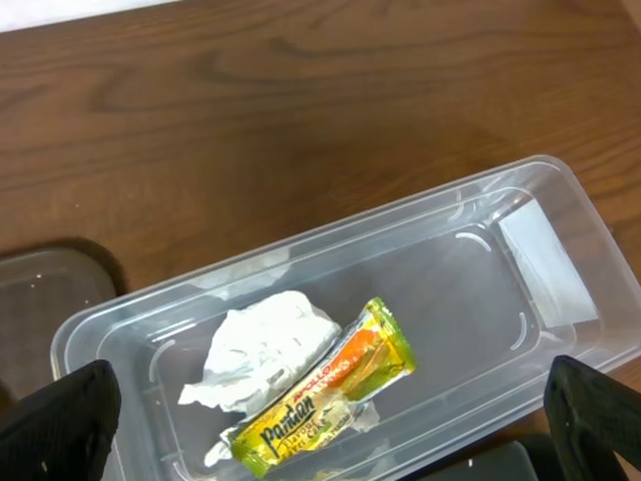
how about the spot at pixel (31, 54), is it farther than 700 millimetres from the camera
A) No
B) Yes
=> A)
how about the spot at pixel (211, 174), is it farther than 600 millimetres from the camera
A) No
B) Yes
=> A)
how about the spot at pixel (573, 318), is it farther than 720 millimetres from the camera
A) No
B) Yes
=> A)
